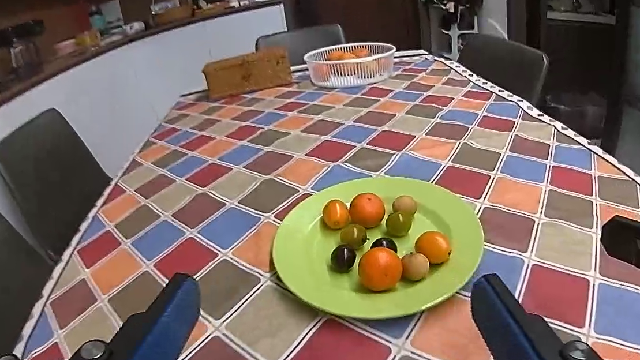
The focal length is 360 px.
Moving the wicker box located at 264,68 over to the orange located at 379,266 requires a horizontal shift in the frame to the right.
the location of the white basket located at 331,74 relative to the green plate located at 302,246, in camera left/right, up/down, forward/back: 25 mm right, 346 mm up and 531 mm forward
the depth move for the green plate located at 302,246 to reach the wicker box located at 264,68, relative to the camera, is farther
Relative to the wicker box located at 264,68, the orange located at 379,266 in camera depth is closer.
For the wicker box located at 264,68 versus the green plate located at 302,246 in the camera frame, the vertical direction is up.
